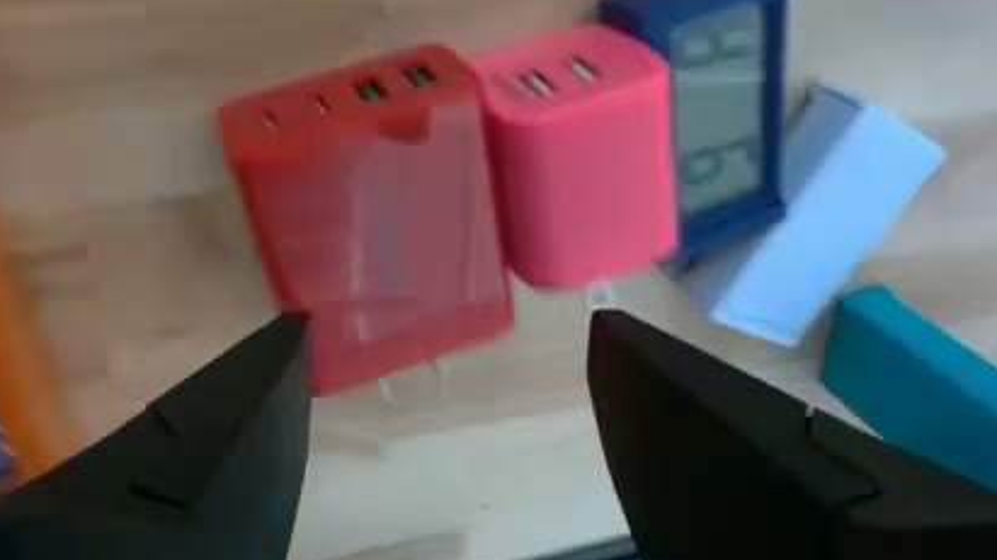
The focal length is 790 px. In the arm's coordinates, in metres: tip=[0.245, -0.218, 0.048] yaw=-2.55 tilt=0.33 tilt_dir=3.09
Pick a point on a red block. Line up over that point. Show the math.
Red block: pixel (367, 219)
Where the gripper would land: (394, 215)
Offset right in the image ≈ -0.005 m
Offset up in the image ≈ 0.000 m
Image right, in the arm's axes = (cos(yaw), sin(yaw)) = (cos(-2.55), sin(-2.55)) = (-0.830, -0.558)
Image up, in the arm's axes = (-sin(yaw), cos(yaw)) = (0.558, -0.830)
Move = offset right · image right + offset up · image up = -0.005 · (-0.830, -0.558) + 0.000 · (0.558, -0.830) = (0.004, 0.003) m
Target = tip + move = (0.245, -0.218) + (0.004, 0.003) = (0.249, -0.215) m
Distance to move = √(0.004² + 0.003²) = 0.005 m
Lined up before moving (within 0.02 m)? 0.005 < 0.02, so yes
